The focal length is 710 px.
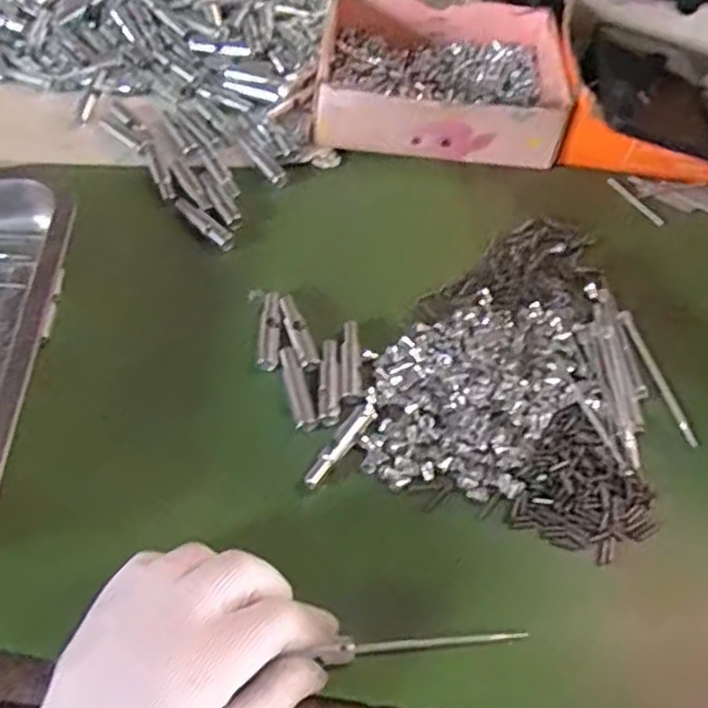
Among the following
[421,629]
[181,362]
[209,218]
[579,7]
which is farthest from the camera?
[579,7]

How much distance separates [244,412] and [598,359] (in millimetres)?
208

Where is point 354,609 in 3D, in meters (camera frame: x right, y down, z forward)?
(0.000, 0.119, 0.341)

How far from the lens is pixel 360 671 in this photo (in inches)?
12.83

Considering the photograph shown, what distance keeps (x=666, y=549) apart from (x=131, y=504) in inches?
10.65

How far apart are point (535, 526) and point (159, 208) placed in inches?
11.85

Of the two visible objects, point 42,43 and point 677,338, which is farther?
point 42,43

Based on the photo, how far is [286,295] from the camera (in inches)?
16.97

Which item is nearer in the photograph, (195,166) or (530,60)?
(195,166)

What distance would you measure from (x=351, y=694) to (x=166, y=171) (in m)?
0.341

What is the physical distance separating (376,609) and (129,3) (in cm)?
49.1

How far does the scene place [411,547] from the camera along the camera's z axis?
0.360m

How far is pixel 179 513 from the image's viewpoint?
36.2 cm

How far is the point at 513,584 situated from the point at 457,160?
291mm

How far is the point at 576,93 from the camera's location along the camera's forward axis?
47.0cm

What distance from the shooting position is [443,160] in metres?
0.503

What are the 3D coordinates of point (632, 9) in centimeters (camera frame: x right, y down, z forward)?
(21.7, -26.9, 53.4)

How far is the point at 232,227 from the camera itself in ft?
1.510

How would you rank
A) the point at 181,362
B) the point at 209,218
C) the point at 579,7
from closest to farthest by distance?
the point at 181,362
the point at 209,218
the point at 579,7

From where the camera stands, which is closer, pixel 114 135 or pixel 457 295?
pixel 457 295

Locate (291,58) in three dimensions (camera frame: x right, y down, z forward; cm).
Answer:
(-4.9, -23.2, 53.7)

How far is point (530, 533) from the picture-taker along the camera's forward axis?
36.5cm

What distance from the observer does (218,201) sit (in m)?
0.467
